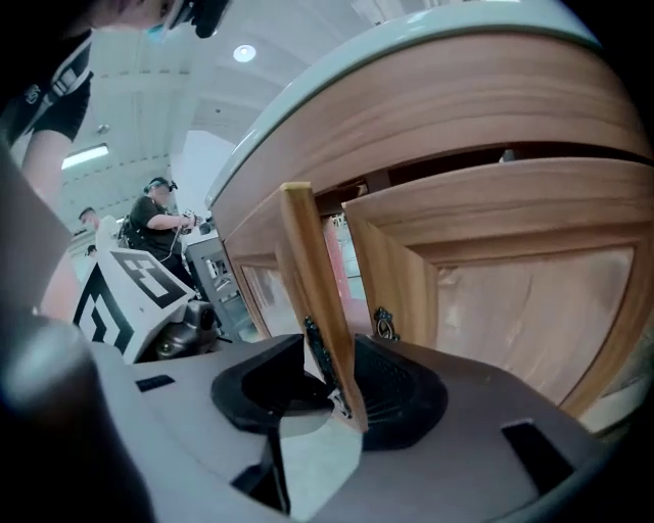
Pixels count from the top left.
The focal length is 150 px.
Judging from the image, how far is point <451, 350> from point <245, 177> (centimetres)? 24.7 cm
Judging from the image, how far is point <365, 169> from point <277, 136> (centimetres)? 8.2 cm
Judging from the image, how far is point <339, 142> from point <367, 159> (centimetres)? 2.1 cm
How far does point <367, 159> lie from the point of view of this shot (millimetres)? 76 mm
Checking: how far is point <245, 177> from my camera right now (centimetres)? 14.4 cm
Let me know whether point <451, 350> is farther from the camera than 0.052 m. yes
